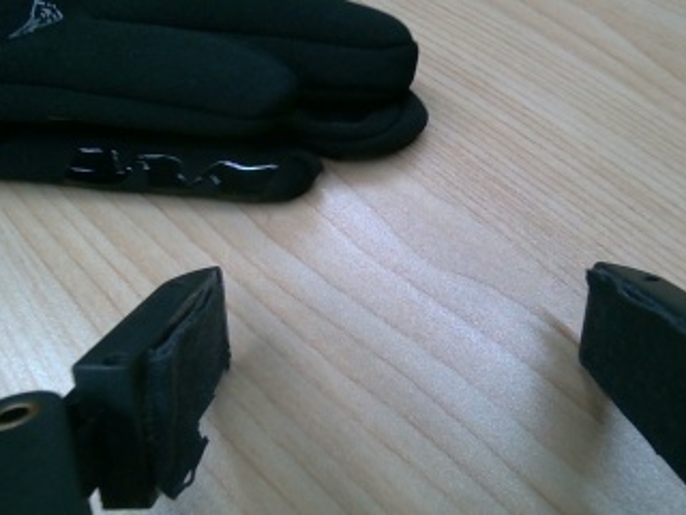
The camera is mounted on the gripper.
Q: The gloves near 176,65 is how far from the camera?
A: I'd say 11.7 cm.
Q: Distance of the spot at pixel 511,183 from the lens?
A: About 12.5 cm.
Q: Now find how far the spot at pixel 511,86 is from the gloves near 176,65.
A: Approximately 9.7 cm.
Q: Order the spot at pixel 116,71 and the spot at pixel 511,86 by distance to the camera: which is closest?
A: Closer: the spot at pixel 116,71
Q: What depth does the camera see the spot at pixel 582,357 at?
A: Around 10.0 cm.
